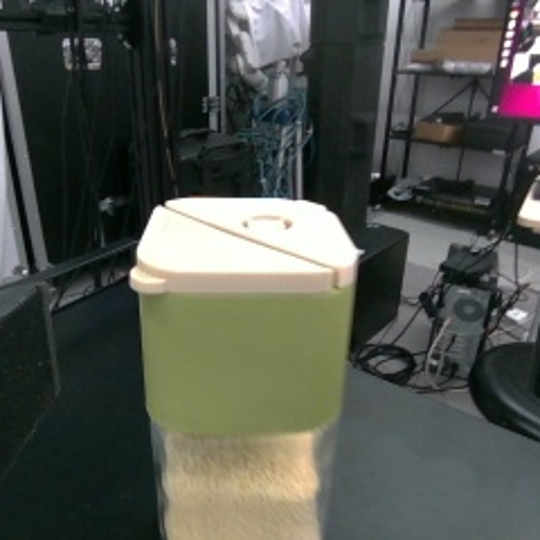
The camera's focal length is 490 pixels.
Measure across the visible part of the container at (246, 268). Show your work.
Physical size ≈ 5.5 cm
Opposite edges: (145, 369), (345, 369)
Apparent size = 345 - 145 = 200 px
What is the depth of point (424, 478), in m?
0.217
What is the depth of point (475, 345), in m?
1.482
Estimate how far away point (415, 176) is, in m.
3.192
